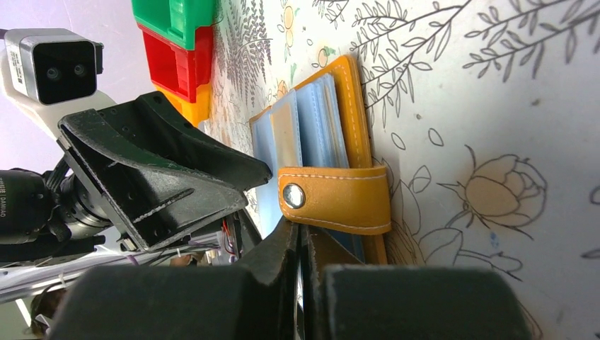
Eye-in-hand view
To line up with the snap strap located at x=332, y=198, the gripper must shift right.
